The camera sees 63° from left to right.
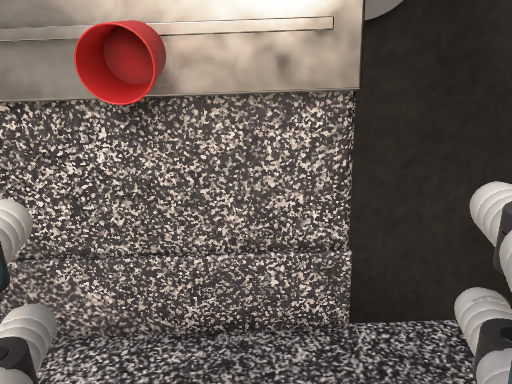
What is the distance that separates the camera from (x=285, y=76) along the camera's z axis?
0.545 meters

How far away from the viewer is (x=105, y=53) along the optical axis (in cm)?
52.1

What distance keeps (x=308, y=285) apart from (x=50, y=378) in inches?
15.77

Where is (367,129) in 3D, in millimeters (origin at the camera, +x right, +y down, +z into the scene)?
(399, -223, 1498)

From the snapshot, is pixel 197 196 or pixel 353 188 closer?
pixel 197 196

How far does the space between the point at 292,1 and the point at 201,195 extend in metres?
0.290

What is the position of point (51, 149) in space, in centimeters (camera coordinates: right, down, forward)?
(-29.0, -6.0, 59.4)

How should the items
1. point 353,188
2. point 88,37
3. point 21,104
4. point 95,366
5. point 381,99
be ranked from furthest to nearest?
point 353,188
point 381,99
point 95,366
point 21,104
point 88,37

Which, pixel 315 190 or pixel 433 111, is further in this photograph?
pixel 433 111

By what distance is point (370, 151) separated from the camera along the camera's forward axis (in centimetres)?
152.6

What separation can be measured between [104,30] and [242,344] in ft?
1.589

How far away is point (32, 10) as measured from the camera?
0.516m

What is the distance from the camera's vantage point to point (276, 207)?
2.058ft

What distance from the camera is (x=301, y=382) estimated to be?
580mm

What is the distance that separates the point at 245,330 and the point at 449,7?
1.250 m

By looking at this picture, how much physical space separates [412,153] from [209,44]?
1182 millimetres

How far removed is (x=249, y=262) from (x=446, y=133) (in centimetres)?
115.3

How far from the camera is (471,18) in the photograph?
1375mm

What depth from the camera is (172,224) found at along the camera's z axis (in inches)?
25.02

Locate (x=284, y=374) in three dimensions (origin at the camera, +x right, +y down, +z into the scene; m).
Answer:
(0.040, 0.259, 0.595)

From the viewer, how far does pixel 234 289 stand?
2.158ft

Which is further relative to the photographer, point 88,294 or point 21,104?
point 88,294

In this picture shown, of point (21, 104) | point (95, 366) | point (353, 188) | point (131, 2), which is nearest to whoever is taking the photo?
point (131, 2)
